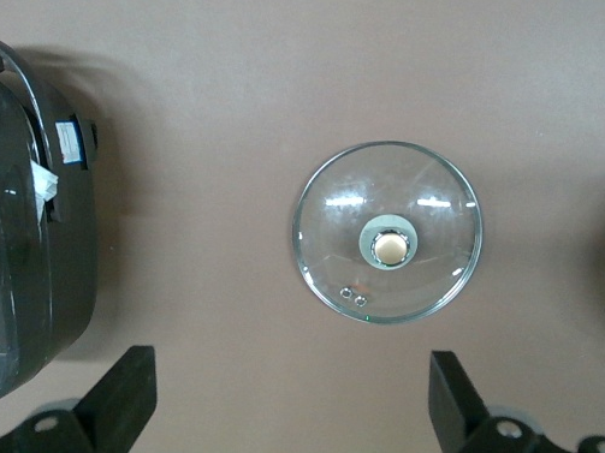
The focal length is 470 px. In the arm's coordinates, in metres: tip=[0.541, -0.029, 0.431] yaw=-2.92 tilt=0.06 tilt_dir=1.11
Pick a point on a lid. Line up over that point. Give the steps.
Lid: at (386, 227)
Going straight down, the gripper lands at: (327, 202)
Offset right in the picture ≈ 0.070 m
Offset up in the picture ≈ -0.024 m
Picture right, in the arm's axes = (cos(yaw), sin(yaw)) = (cos(-2.92), sin(-2.92)) = (-0.976, -0.220)
Picture up, in the arm's axes = (-sin(yaw), cos(yaw)) = (0.220, -0.976)
Move = offset right · picture right + offset up · picture up = 0.070 · (-0.976, -0.220) + (-0.024) · (0.220, -0.976) = (-0.074, 0.008) m
Goal = tip + move = (0.541, -0.029) + (-0.074, 0.008) = (0.467, -0.021) m
Distance to move = √((-0.074)² + 0.008²) = 0.074 m
Already lined up (within 0.02 m)? 0.074 ≥ 0.02, so no
